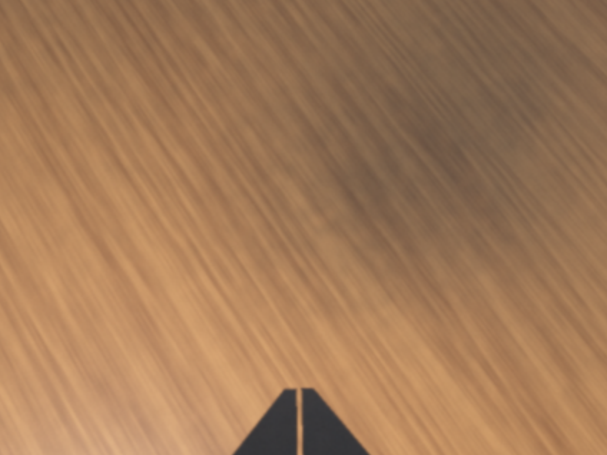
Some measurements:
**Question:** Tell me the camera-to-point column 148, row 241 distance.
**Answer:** 0.240 m

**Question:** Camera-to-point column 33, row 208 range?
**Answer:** 0.238 m

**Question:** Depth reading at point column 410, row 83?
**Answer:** 0.301 m

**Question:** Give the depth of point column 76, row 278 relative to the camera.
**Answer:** 0.228 m

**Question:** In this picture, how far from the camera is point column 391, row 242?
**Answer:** 0.259 m

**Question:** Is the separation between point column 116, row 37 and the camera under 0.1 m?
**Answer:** no

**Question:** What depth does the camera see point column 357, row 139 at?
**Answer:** 0.281 m

